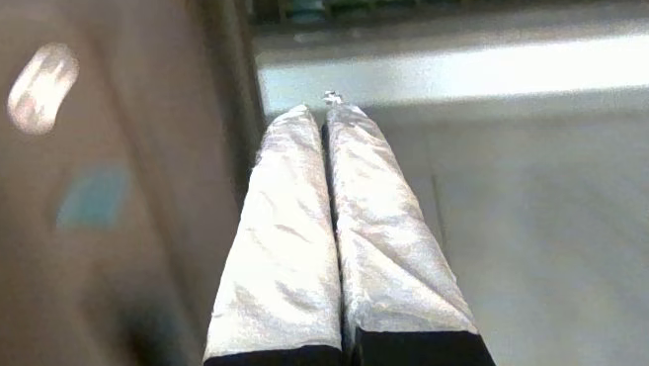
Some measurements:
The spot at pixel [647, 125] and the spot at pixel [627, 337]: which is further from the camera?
When the spot at pixel [647, 125] and the spot at pixel [627, 337] are compared by camera distance, the farther is the spot at pixel [647, 125].
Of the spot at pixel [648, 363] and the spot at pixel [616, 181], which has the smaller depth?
In this photo, of the spot at pixel [648, 363] and the spot at pixel [616, 181], the one closer to the camera is the spot at pixel [648, 363].
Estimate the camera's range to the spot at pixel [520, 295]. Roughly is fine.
The z-distance from the camera to the spot at pixel [520, 295] is 1.4 m.
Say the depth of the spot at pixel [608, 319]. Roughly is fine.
The spot at pixel [608, 319] has a depth from the camera of 1.4 m.
